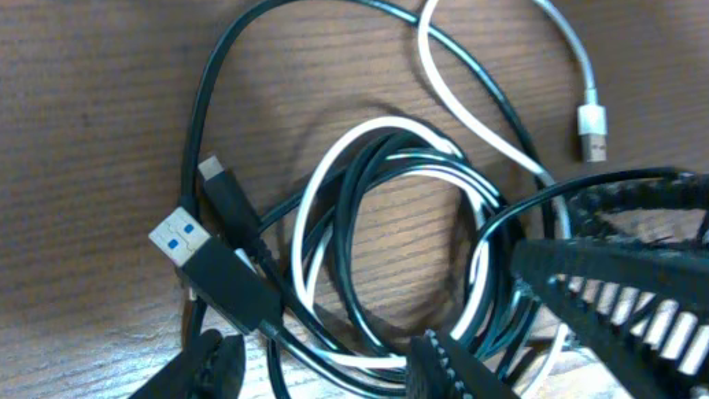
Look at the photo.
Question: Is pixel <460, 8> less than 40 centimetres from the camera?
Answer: Yes

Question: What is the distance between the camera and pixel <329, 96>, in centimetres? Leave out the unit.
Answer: 16.4

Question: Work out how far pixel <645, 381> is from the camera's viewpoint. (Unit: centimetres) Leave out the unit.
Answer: 13.1

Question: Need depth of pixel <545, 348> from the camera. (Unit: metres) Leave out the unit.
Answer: 0.198

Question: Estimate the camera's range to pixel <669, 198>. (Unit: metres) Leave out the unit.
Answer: 0.165

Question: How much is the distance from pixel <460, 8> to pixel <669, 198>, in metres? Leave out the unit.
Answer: 0.108

